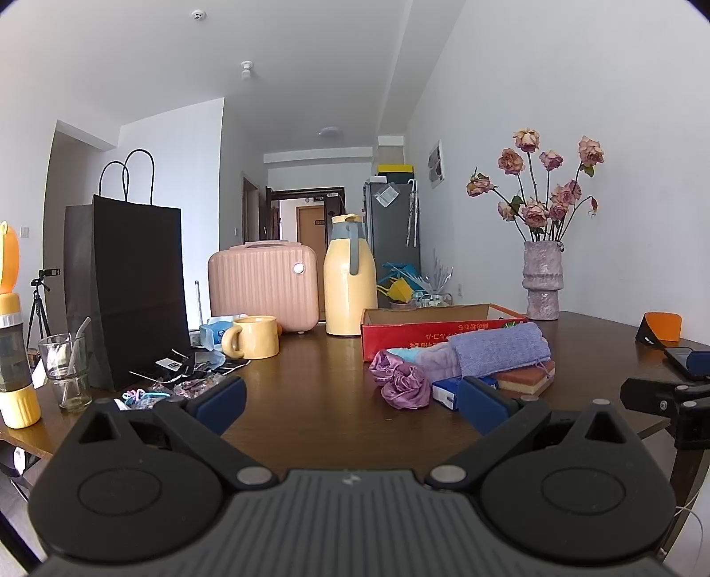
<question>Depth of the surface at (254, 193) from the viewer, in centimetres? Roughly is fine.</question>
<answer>417cm.</answer>
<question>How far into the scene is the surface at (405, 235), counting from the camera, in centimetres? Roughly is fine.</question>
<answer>Roughly 338cm from the viewpoint.</answer>
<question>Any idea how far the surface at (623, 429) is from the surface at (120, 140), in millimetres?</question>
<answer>About 4103mm, straight-line.</answer>
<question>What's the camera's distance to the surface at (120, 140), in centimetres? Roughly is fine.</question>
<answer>The surface at (120, 140) sits about 267cm away.</answer>
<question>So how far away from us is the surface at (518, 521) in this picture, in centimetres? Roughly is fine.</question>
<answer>It's roughly 4cm from the lens.</answer>
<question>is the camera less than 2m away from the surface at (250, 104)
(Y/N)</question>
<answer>N.</answer>
